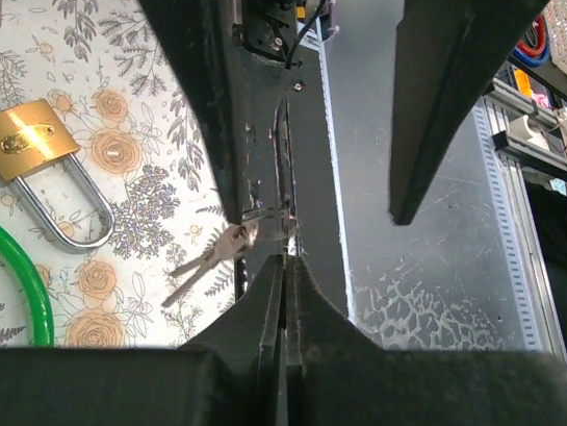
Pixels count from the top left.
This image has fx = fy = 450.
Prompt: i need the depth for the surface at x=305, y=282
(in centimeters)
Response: The depth of the surface at x=305, y=282 is 12 centimeters.

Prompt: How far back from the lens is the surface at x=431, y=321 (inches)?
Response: The distance between the lens and the surface at x=431, y=321 is 21 inches.

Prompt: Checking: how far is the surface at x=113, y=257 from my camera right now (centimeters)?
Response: The surface at x=113, y=257 is at a depth of 34 centimeters.

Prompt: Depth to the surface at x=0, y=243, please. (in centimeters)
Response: Looking through the camera, the surface at x=0, y=243 is about 29 centimeters away.

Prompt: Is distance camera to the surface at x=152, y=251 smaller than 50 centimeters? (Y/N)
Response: Y

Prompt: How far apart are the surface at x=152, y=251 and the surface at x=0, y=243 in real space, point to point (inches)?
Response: Straight-line distance, the surface at x=152, y=251 to the surface at x=0, y=243: 4 inches.

